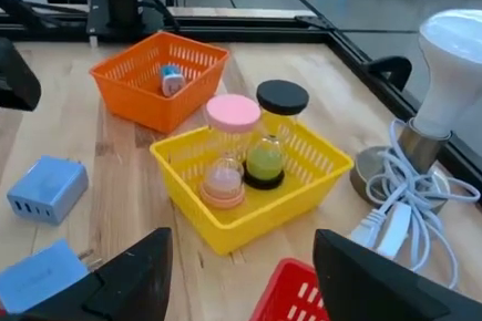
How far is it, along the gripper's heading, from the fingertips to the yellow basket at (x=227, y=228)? 13.4 cm
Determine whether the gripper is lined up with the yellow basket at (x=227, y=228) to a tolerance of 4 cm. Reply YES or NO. NO
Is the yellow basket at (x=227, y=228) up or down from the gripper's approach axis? down
